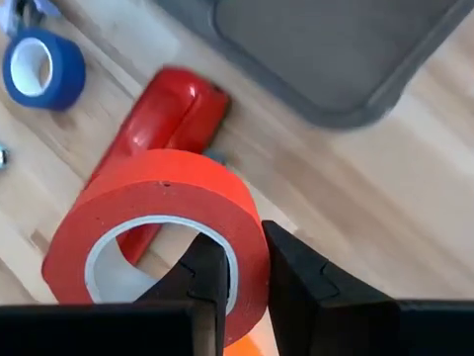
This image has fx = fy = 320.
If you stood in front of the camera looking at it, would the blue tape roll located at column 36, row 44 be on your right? yes
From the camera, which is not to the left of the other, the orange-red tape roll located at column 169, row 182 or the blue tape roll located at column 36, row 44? the orange-red tape roll
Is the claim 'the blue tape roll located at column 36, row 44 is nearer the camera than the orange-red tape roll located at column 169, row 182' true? no
